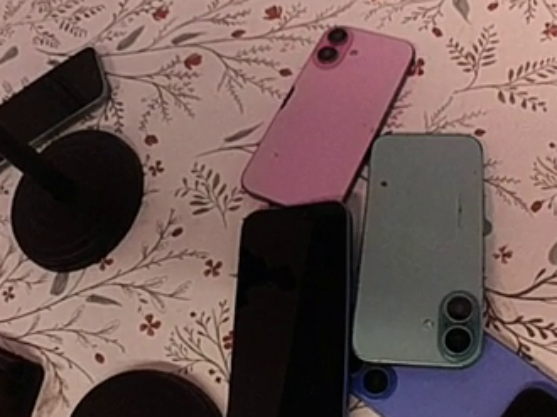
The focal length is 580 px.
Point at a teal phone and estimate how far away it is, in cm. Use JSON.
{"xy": [419, 318], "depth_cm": 29.9}
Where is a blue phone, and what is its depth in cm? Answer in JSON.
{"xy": [444, 407], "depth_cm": 28.7}
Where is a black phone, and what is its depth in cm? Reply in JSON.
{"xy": [291, 314], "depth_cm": 32.2}
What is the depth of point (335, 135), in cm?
36.6
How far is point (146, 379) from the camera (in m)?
0.334
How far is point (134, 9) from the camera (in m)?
0.484
